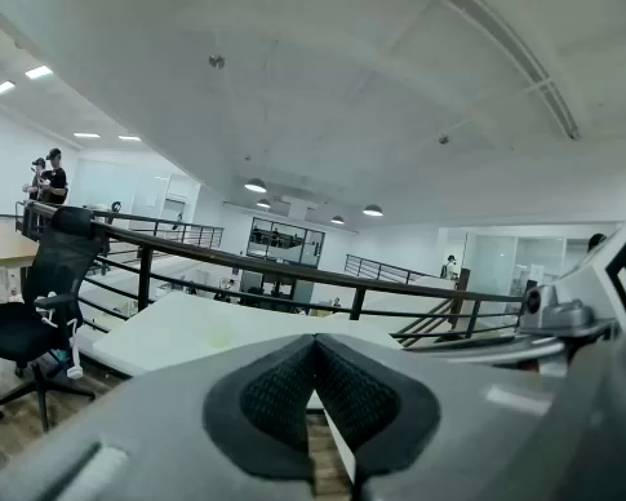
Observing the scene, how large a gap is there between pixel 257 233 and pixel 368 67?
559.3 centimetres

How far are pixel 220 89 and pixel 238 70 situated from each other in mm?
545

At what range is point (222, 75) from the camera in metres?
2.145

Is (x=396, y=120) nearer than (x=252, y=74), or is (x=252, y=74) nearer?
(x=252, y=74)

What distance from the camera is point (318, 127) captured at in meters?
3.326

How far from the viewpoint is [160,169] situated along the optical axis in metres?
4.137

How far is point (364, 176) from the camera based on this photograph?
189.18 inches

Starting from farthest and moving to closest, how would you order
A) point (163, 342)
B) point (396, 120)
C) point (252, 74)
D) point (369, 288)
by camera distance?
point (396, 120) > point (252, 74) > point (369, 288) > point (163, 342)

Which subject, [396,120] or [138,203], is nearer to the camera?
[396,120]

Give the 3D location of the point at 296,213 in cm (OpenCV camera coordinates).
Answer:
(-56.3, -123.1, 642.5)

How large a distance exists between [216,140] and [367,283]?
428.0cm

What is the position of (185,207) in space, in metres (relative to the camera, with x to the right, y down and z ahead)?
(-3.383, -1.120, 4.568)

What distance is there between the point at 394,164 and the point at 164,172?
18.851 ft

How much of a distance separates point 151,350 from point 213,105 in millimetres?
3933

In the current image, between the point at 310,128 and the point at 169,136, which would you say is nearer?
the point at 169,136

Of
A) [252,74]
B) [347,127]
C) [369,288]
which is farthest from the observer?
[347,127]

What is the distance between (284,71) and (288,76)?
0.332 ft

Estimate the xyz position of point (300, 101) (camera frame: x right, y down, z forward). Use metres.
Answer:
(-0.218, -2.456, 2.724)

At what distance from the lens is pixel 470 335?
156.4 centimetres

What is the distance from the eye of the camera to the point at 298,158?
453.4cm

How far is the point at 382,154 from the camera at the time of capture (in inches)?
146.70

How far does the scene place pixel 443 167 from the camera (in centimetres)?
340.3

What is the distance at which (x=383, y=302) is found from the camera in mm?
2780
